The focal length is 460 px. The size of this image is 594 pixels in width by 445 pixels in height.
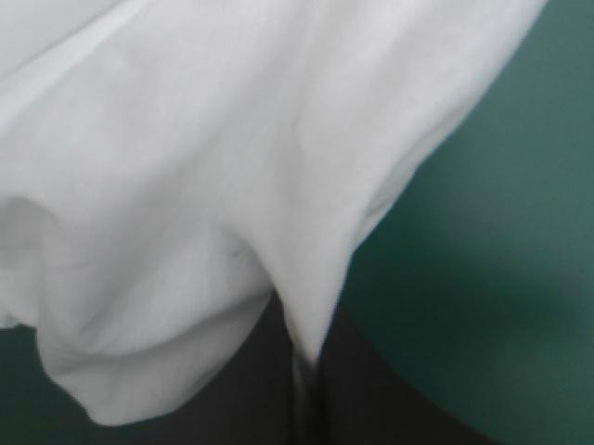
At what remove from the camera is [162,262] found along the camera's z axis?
12.4 centimetres

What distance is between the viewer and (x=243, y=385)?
75 millimetres

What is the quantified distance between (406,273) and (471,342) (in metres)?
0.025

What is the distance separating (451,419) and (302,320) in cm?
4.2

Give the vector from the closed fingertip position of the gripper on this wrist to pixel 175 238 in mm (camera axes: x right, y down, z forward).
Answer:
(-34, -22, 1)

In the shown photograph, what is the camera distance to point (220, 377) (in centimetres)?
7.8

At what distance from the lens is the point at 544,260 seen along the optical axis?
4.59 inches

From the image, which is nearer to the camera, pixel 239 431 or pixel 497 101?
pixel 239 431

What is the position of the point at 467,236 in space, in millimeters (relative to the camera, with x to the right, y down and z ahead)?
(44, 9, 119)

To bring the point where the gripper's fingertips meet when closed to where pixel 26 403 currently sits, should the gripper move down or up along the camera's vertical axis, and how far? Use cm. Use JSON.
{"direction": "down", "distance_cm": 3.4}

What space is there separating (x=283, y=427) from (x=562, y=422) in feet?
0.317

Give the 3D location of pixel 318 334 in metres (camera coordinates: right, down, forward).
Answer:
(0.005, 0.027, 0.094)

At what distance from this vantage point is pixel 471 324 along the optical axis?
12.3cm

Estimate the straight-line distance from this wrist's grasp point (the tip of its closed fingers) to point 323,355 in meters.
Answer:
0.036

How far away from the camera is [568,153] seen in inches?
4.44

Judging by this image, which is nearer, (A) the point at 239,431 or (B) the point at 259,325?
(A) the point at 239,431

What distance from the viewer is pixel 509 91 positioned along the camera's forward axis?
0.372 feet

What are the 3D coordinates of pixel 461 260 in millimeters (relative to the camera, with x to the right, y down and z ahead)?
(43, 16, 120)

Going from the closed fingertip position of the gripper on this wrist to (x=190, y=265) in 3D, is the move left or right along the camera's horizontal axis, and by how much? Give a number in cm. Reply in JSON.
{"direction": "left", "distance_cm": 3.0}

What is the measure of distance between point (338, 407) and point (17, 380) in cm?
12.9

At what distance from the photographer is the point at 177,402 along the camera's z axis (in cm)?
12.6

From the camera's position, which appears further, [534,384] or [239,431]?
[534,384]

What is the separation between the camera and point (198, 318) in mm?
123

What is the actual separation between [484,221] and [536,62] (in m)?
0.040
